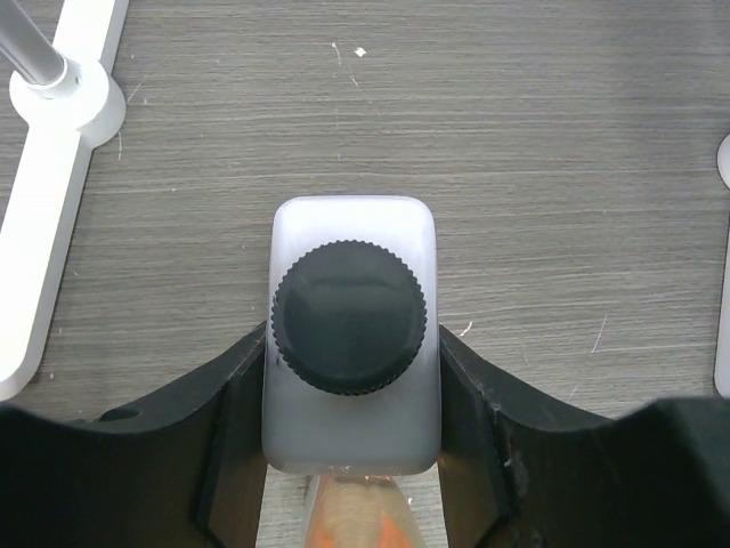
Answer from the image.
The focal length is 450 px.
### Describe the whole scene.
Seen from above, a white container-like object with a round black ridged cap sits between two dark gripper fingers. Below it is a grey wood-grain surface with some scratches and white marks, and something clear with orange and tan colours shows at the bottom edge. A white bar with a metal rod is at the upper left, and part of another white piece is at the right edge.

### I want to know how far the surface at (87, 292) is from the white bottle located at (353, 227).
approx. 228 mm

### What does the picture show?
A dark gripper holds a white, rounded rectangular object with a ridged black cap over a grey wood-grain surface.

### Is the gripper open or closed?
Partly open, closed around an object

